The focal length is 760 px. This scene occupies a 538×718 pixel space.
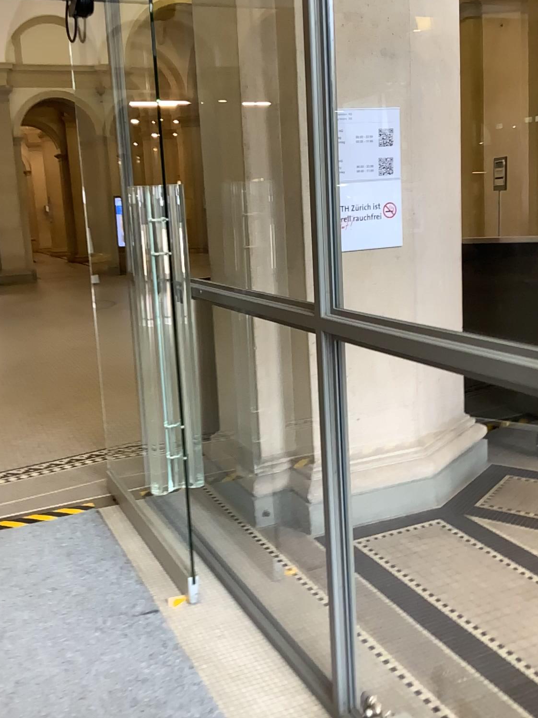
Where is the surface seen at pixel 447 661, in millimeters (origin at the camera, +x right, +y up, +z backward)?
(556, -945, -2462)

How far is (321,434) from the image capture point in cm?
191

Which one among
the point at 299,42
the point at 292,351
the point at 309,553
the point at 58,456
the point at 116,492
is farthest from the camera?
the point at 58,456

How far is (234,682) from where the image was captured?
93.4 inches

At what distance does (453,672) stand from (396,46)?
8.30ft

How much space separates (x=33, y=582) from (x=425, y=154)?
252cm

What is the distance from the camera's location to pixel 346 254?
3332 mm

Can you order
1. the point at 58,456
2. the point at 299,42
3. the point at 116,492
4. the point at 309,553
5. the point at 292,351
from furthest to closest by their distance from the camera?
the point at 58,456, the point at 116,492, the point at 292,351, the point at 309,553, the point at 299,42

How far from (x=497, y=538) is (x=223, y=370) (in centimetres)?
146

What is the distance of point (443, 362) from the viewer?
4.87ft

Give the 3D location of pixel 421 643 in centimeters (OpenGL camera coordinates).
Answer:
(50, -93, -256)

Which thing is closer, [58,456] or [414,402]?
[414,402]

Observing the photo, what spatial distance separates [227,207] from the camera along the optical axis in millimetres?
3545

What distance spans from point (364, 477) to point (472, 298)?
1.35m

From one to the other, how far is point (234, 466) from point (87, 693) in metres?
1.53

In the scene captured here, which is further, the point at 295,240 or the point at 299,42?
the point at 295,240

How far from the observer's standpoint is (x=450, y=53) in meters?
3.57

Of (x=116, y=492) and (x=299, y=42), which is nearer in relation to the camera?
(x=299, y=42)

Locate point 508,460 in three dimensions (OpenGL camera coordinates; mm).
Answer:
(1268, -534, -4136)

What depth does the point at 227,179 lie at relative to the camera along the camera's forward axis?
11.5ft

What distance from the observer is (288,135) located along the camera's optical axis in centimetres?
324

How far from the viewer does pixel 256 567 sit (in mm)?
3103

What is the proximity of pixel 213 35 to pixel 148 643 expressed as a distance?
2.60m
